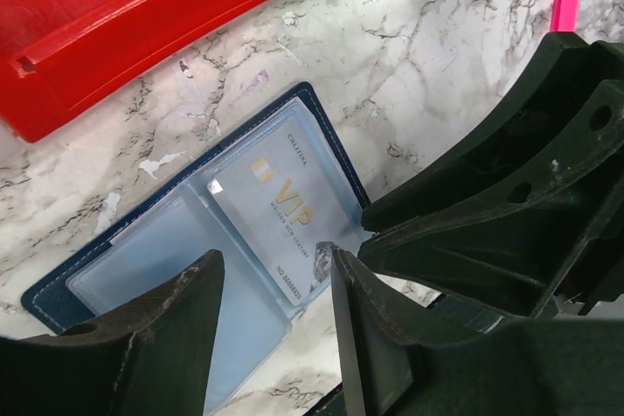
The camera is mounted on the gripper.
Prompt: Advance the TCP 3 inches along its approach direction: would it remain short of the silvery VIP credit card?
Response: No

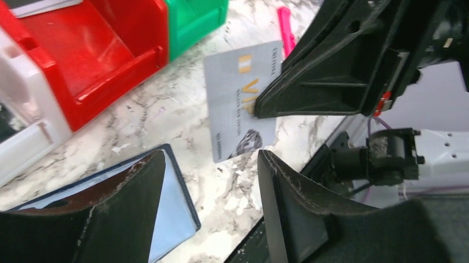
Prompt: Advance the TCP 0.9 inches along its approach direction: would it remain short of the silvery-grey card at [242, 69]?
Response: Yes

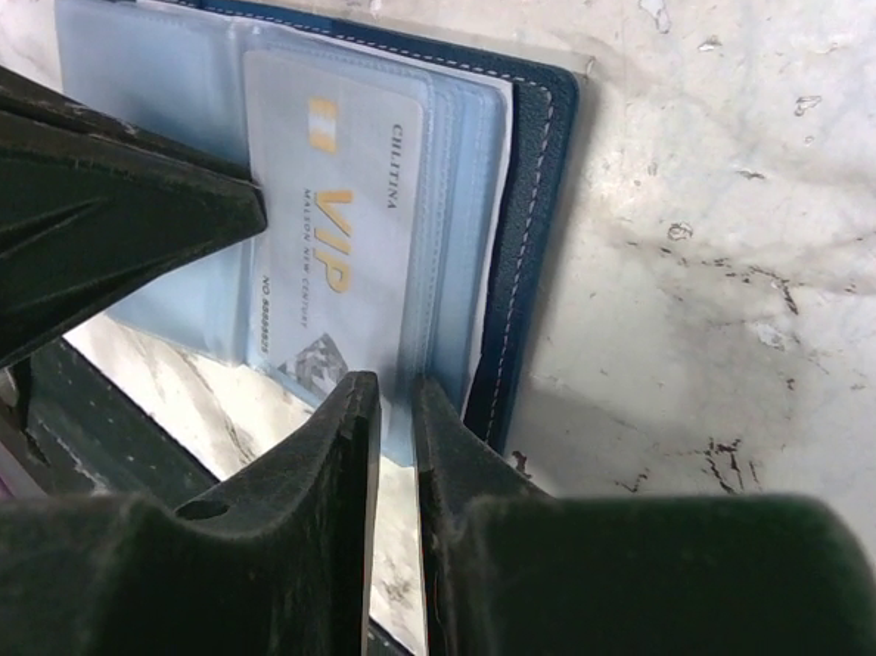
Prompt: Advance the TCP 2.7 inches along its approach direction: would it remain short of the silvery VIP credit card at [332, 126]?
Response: No

